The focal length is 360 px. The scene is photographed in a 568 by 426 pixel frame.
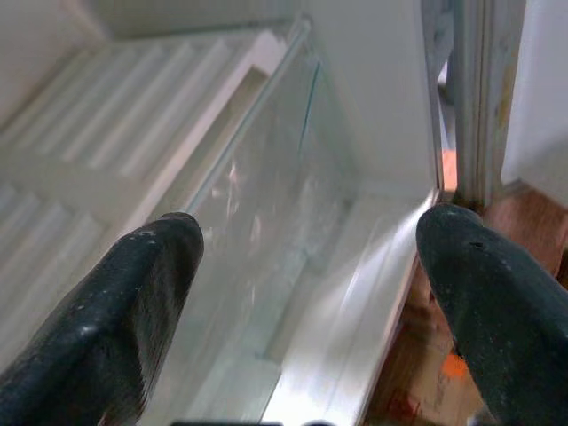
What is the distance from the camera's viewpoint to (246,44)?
232 mm

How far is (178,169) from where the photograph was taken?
0.202 m

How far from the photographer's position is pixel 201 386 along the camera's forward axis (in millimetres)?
284

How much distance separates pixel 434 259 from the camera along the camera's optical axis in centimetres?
8.7

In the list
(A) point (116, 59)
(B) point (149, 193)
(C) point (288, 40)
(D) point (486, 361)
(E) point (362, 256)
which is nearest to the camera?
(D) point (486, 361)

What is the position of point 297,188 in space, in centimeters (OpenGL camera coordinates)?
(1.1, 2.1, -33.1)

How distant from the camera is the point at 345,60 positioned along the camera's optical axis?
0.294 m

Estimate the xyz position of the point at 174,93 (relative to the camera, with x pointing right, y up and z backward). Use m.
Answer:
(-0.075, 0.079, -0.244)

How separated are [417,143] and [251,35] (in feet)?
0.633

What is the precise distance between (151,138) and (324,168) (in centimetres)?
18.3

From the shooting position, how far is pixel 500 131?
0.307m

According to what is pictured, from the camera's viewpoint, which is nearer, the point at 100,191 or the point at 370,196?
the point at 100,191

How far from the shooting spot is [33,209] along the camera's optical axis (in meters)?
0.238

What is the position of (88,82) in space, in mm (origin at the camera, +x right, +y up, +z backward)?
(-172, 112, -317)

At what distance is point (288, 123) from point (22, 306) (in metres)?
0.208

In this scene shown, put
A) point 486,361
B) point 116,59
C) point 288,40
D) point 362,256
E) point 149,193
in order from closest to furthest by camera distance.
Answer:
point 486,361, point 149,193, point 288,40, point 116,59, point 362,256

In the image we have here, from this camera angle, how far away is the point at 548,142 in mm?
287

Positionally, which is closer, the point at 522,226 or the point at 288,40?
the point at 288,40

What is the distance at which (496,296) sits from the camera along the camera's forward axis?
65 millimetres

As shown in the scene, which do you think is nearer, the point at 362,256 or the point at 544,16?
the point at 544,16

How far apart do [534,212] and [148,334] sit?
17.74 inches

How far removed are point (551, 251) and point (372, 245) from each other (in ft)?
0.628

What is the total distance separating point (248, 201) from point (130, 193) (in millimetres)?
89
